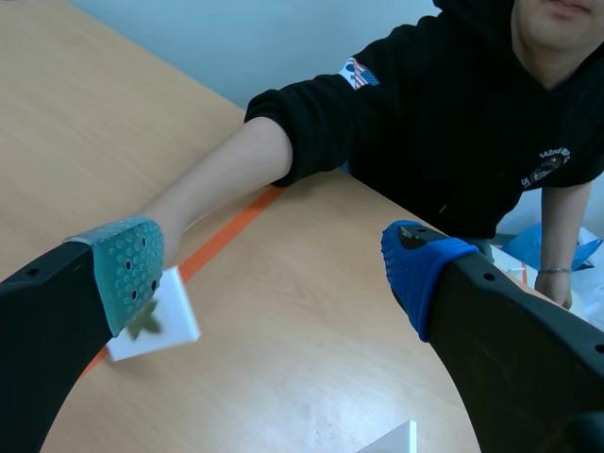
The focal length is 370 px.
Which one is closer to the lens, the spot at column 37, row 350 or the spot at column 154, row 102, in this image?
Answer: That's the spot at column 37, row 350.
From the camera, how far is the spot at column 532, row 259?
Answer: Maybe 1.670m.
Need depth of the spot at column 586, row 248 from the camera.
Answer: Looks like 1.591m.
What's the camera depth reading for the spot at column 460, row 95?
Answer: The camera is 0.541m from the spot at column 460, row 95.
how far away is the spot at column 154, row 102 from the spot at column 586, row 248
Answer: My estimate is 1.796m.
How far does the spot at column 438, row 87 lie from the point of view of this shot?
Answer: I'd estimate 0.544m.
